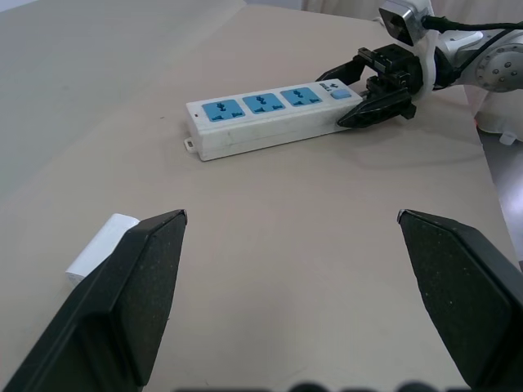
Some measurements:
Figure out the length of the power strip at 270,119. [cm] Round it.
Answer: 17 cm
Quick check: how far is the charger at 97,249 from the power strip at 270,119 (cm)? Round it.
Answer: 18 cm
Which is farther from the spot the photo was taken from, the power strip at 270,119 or the charger at 97,249?
Answer: The power strip
